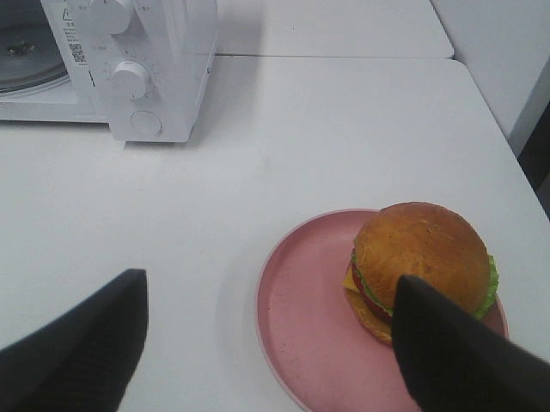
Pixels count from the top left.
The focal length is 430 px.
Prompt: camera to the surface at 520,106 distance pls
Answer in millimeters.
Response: About 545 mm.

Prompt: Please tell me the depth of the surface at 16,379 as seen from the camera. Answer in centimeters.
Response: About 6.3 cm.

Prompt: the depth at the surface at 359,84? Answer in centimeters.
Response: About 64.9 cm.

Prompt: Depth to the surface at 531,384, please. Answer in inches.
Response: About 2.7 in.

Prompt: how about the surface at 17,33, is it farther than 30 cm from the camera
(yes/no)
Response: Yes.

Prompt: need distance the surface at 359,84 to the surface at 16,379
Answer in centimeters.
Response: About 63.7 cm.

